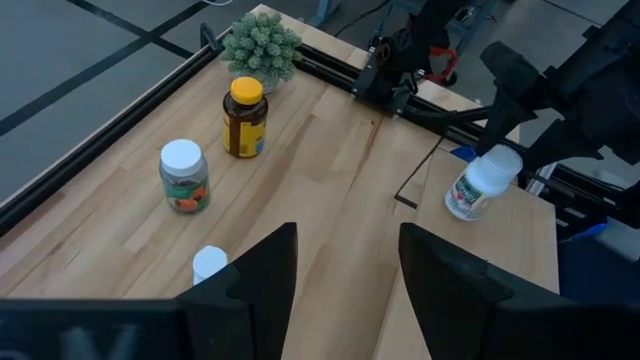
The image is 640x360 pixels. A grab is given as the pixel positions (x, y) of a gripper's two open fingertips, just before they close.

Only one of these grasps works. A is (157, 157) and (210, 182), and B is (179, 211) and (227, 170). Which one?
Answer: A

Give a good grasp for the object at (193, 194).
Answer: [[151, 175], [215, 165]]

